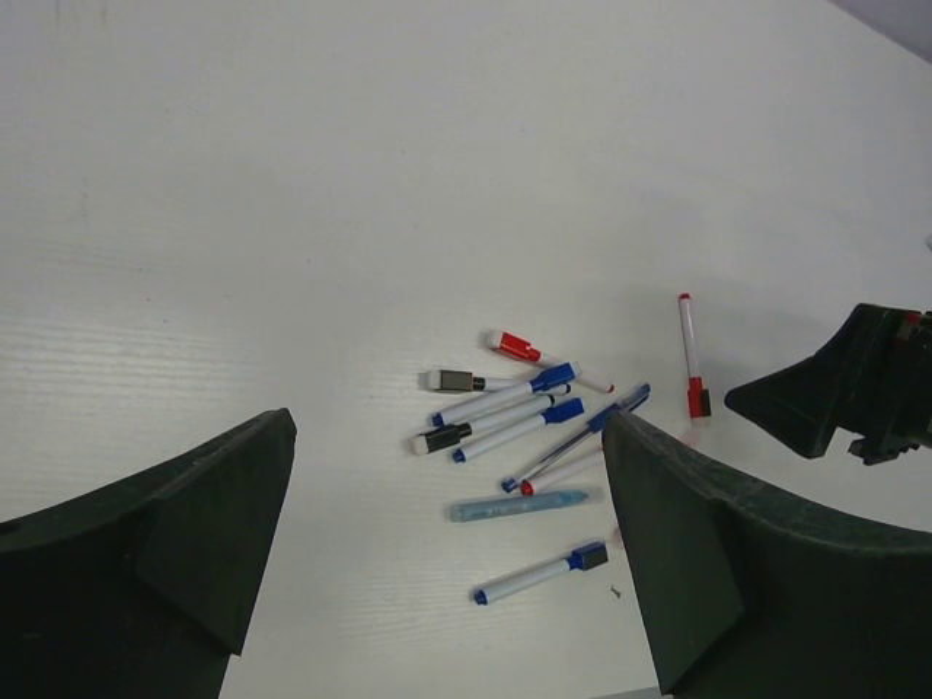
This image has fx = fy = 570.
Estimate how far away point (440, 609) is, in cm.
35.7
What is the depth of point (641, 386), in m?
0.447
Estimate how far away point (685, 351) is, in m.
0.478
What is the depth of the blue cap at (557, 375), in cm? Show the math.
Real span ~ 3.3 cm
Edges: (532, 385), (576, 369)
Apparent span = sqrt((576 - 532)**2 + (385 - 369)**2) = 47 px
Distance = focal length * real span / apparent span = 570 * 3.3 / 47 = 40.0 cm
